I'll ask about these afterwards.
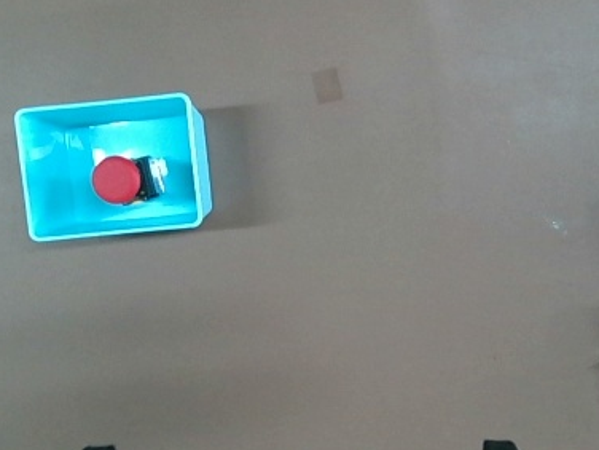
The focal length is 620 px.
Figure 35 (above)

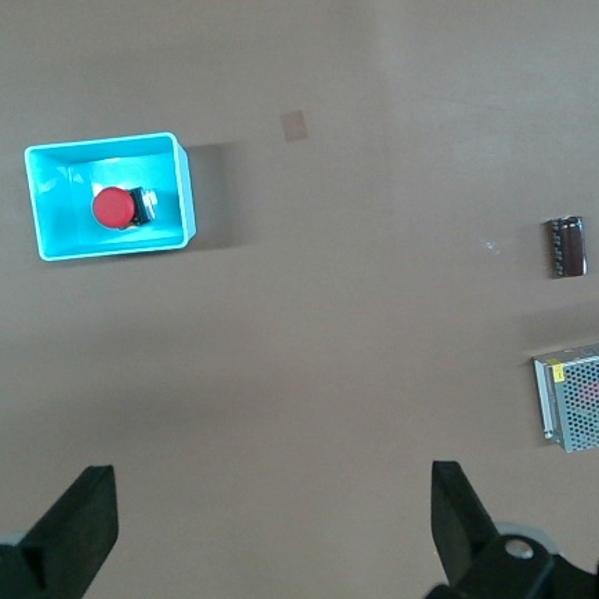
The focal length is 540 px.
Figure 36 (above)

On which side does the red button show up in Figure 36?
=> left
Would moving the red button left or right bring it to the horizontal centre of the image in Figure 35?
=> right
